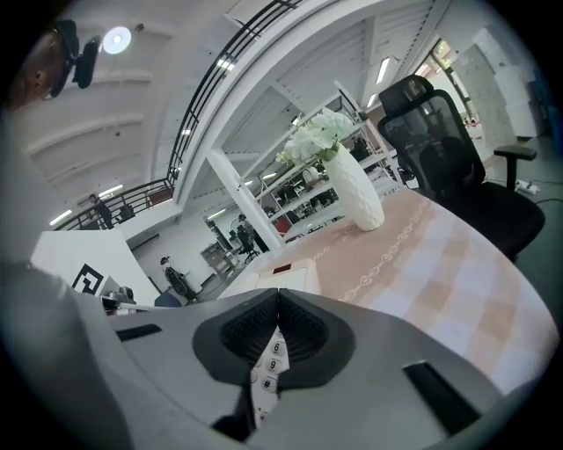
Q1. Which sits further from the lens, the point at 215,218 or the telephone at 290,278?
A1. point at 215,218

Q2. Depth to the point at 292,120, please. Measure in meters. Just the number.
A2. 2.566

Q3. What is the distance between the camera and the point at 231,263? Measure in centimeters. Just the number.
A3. 502.6

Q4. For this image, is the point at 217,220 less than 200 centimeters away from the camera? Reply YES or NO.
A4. NO.

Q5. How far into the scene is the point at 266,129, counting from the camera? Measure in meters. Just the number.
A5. 2.924

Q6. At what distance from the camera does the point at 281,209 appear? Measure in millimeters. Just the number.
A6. 2301

